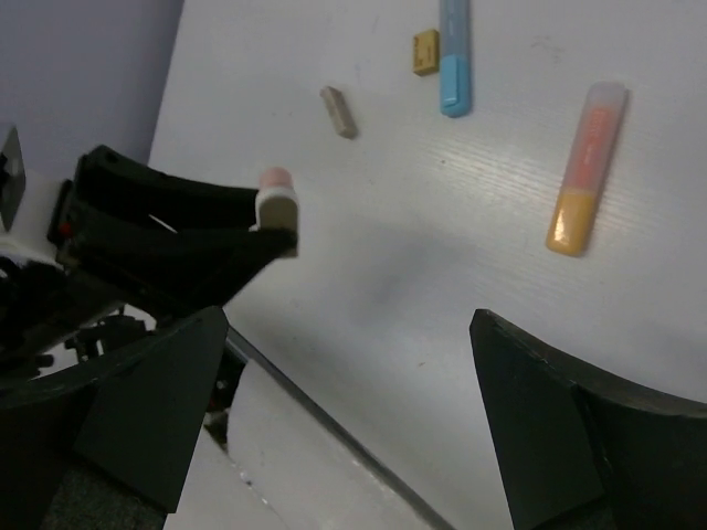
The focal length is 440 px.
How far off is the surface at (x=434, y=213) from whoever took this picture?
0.377 m
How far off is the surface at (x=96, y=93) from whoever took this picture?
0.638 m
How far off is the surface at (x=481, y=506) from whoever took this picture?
0.352 m
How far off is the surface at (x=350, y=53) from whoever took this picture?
0.434 m
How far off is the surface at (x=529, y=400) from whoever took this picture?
0.097 m
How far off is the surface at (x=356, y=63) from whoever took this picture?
0.430 m
